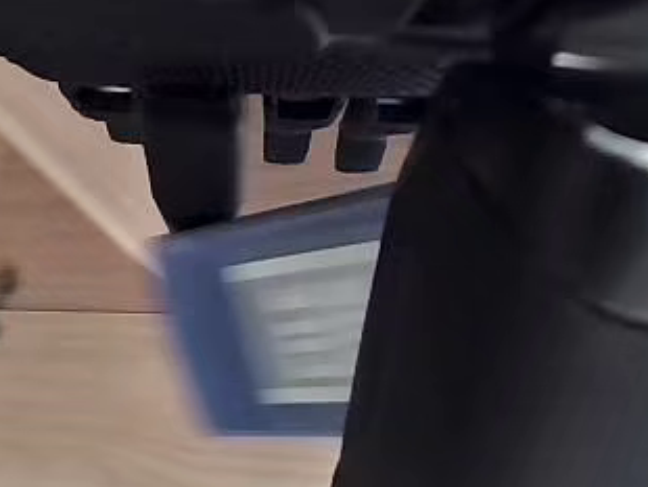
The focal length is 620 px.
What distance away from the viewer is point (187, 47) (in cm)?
5.8

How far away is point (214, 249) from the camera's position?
107 millimetres

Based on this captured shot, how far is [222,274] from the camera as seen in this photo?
0.108 meters

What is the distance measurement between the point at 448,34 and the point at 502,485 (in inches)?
1.49

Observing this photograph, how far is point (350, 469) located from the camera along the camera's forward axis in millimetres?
69

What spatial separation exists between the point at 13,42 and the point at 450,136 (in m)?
0.045

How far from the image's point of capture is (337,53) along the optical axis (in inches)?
2.25

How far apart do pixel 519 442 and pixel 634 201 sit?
0.021 meters

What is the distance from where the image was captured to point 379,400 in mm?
64

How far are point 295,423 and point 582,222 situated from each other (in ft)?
0.248

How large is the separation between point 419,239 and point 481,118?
12mm

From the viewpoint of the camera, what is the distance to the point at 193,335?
11.7cm

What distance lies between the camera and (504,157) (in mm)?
52

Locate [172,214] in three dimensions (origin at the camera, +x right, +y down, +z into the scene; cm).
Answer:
(-2.9, -0.6, 11.5)

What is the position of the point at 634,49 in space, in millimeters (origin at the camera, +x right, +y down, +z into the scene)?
(23, -15, 49)

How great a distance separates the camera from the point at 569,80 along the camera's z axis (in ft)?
0.167

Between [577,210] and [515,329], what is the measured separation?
0.034ft

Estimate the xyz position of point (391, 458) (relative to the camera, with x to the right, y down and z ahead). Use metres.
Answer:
(0.006, 0.021, 0.062)
